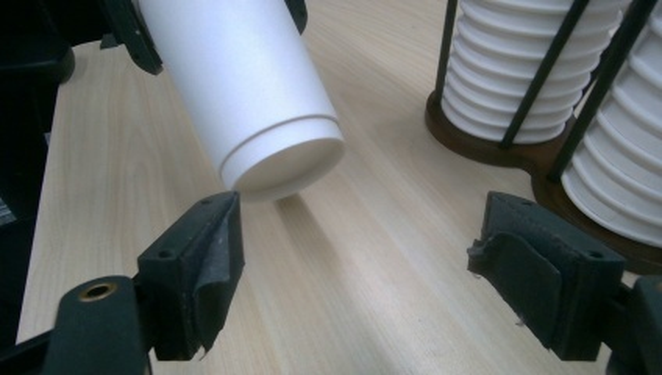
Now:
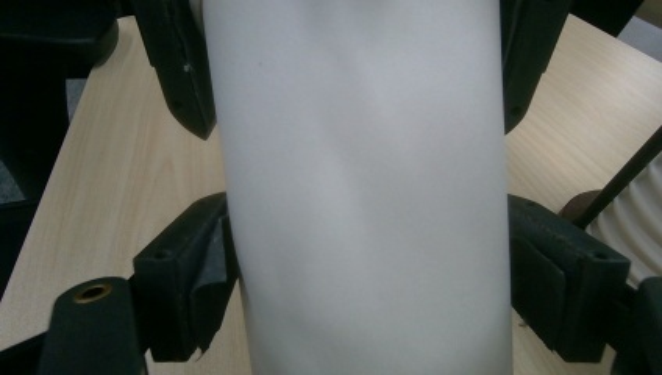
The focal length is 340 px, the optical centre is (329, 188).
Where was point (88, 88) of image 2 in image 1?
[59, 98]
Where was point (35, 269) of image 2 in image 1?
[54, 207]
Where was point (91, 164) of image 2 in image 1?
[77, 143]
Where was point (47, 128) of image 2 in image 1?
[30, 150]
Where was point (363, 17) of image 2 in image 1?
out of view
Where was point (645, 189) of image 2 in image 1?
[453, 55]
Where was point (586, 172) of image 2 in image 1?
hidden
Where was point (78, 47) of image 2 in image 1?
[45, 68]
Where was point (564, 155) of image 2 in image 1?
hidden
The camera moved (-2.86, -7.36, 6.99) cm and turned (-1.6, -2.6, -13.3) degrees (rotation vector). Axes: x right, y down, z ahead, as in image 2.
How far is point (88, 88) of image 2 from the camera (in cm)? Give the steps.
Same point in image 1: (59, 98)
Lens distortion: small
Corrected for the turn = (59, 98) rotated by (1.6, 2.6, 13.3) degrees = (109, 34)
Parallax in y = 34 - 88 = -54 px
Pixels from centre = 34 - 188 = -154 px
Depth = (focal length × move down - pixels from centre × move ahead) / parallax = (340 × (-7.36) - (-154) × 6.99) / (-54) = (-2502.4 - (-1076.46)) / (-54) = -1425.94 / (-54) = 26.4 cm
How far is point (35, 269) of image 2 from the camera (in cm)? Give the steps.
Same point in image 1: (54, 207)
Lens distortion: small
Corrected for the turn = (54, 207) rotated by (1.6, 2.6, 13.3) degrees = (82, 137)
Parallax in y = 137 - 269 = -132 px
Pixels from centre = 137 - 188 = -51 px
Depth = (focal length × move down - pixels from centre × move ahead) / parallax = (340 × (-7.36) - (-51) × 6.99) / (-132) = (-2502.4 - (-356.49)) / (-132) = -2145.91 / (-132) = 16.3 cm
